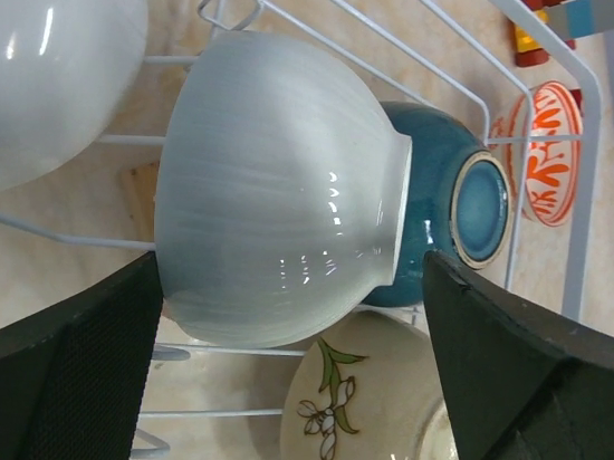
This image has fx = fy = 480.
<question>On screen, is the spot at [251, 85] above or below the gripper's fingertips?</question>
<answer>Above.</answer>
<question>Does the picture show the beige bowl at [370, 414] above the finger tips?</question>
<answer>No.</answer>
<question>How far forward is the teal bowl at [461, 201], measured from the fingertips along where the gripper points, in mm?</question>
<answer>Approx. 70 mm.</answer>
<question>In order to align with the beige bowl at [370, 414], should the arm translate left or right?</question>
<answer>Right.</answer>
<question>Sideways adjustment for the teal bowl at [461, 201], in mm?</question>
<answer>Right by 82 mm.</answer>
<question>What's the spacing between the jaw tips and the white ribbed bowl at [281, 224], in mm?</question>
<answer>Approx. 27 mm.</answer>
